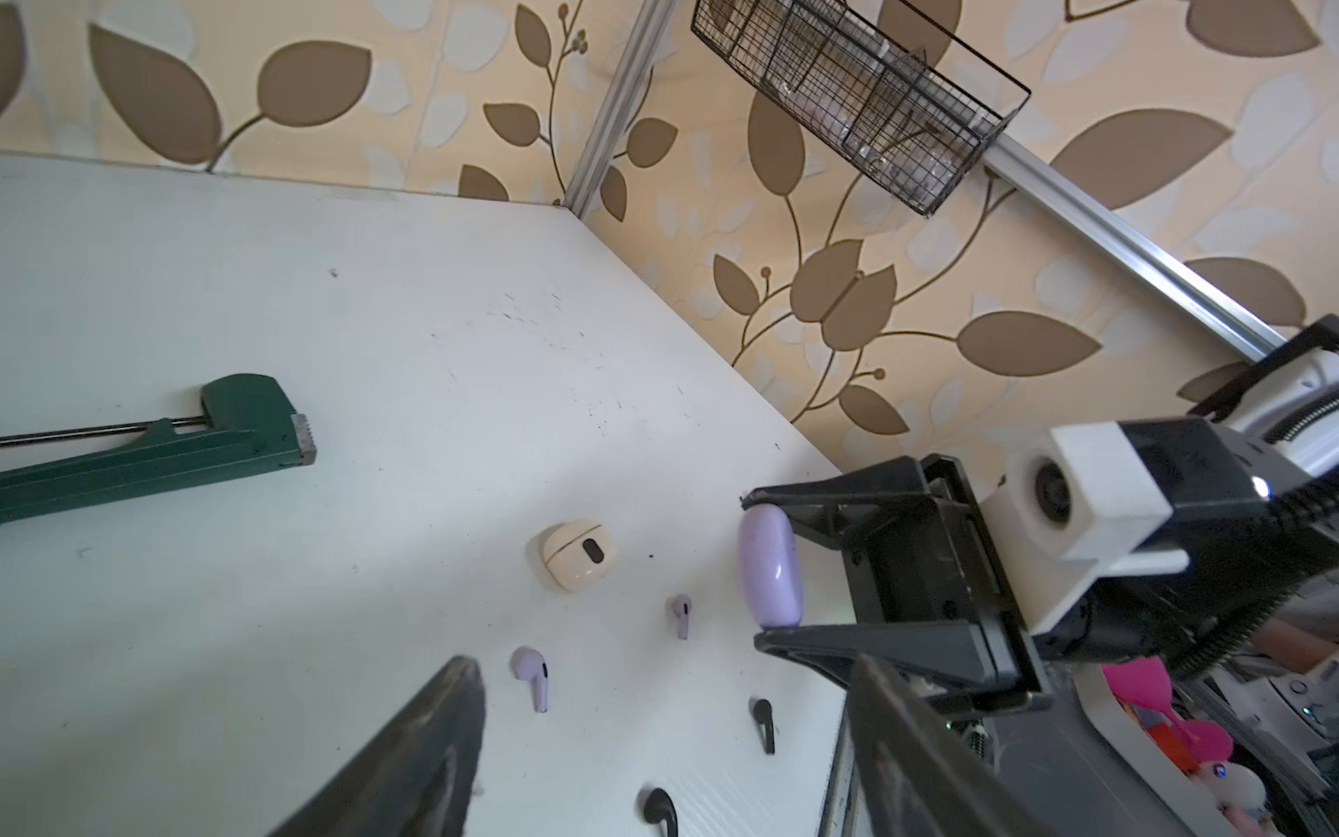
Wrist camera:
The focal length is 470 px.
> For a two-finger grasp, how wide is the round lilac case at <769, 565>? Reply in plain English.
Maybe 2.4 centimetres.
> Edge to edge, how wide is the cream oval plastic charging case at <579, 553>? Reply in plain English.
About 4.9 centimetres.
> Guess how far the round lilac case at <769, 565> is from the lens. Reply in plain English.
The camera is 19.2 centimetres from the round lilac case at <769, 565>.
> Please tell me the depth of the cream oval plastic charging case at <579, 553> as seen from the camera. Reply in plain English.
I'd say 32.8 centimetres.
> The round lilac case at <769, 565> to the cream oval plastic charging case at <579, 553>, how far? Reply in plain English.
Close to 17.4 centimetres.
